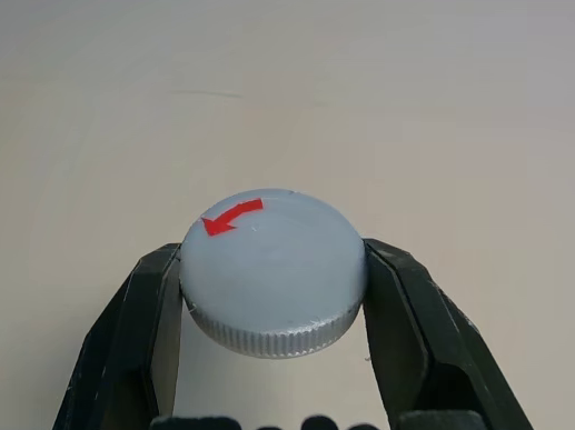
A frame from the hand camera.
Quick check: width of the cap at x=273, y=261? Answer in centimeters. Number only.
4.9
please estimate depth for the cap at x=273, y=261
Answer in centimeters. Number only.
11.7
